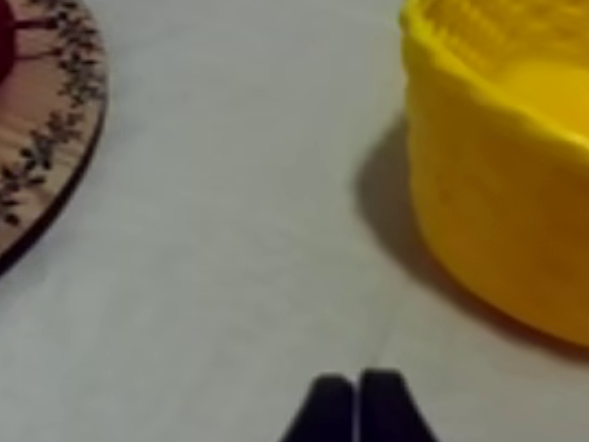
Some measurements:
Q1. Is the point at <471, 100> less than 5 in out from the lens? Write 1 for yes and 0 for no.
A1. 0

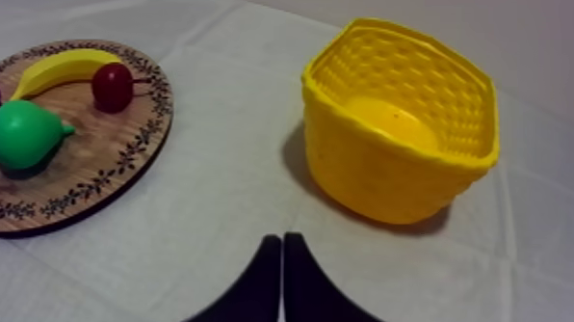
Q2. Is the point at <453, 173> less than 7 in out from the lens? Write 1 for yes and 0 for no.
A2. 0

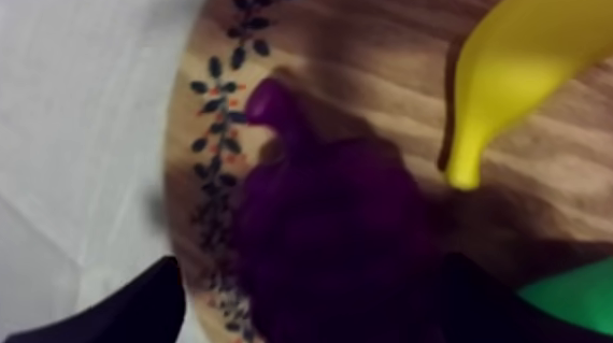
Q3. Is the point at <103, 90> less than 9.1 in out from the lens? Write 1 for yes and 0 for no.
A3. 1

